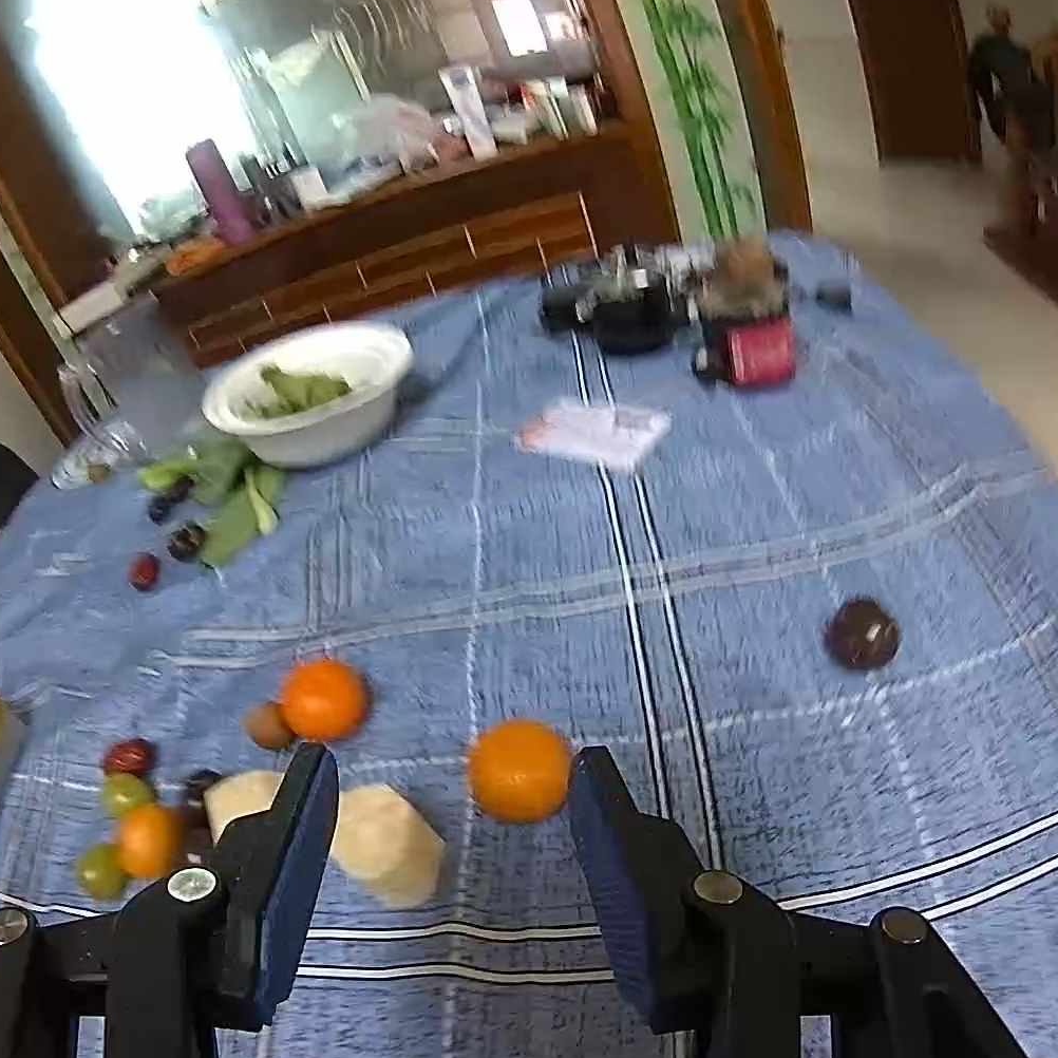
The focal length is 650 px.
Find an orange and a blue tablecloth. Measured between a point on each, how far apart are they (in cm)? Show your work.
Orange: pixel (520, 770), depth ~ 20.3 cm
Blue tablecloth: pixel (776, 604), depth ~ 24.0 cm
Gap across the image ~ 12.2 cm
Depth gap = 24.0 - 20.3 = 3.7 cm
Distance = sqrt(gap across the image**2 + depth gap**2) = sqrt(12.2**2 + 3.7**2) = 12.7 cm
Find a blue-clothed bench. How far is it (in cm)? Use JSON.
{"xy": [829, 815], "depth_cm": 17.5}
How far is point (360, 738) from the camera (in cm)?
26.7
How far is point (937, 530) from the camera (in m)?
0.221
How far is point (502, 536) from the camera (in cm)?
32.8
